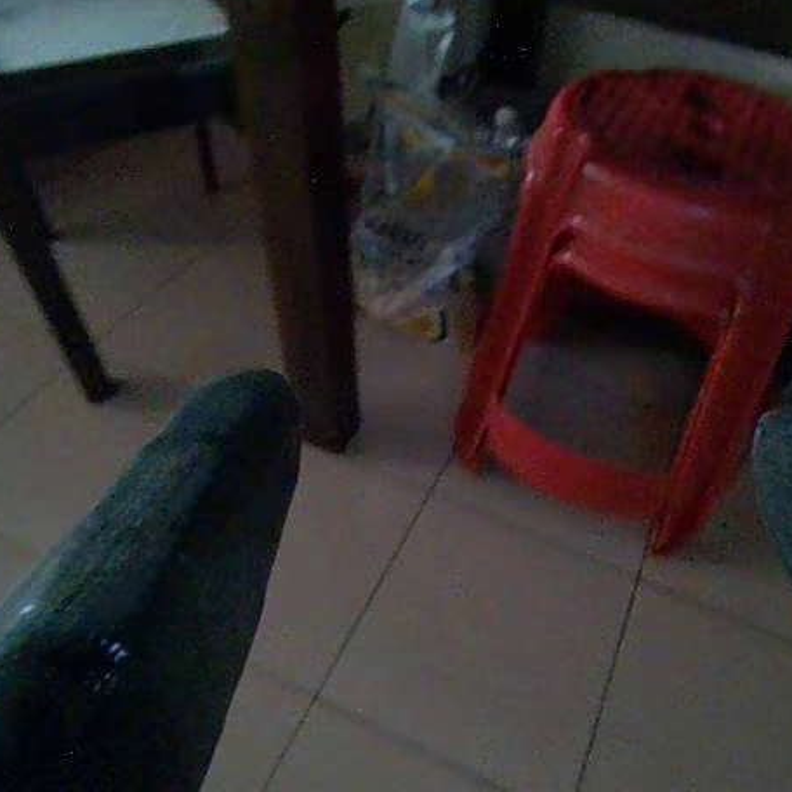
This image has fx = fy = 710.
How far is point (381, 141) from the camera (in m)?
0.95
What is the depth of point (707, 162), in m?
0.63
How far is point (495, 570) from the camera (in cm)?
85.8
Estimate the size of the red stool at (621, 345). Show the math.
True size ≈ 48.6 cm
Opposite edges: (553, 494), (742, 86)
Size in the image = √((742 − 553)² + (494 − 86)²) = 450 px
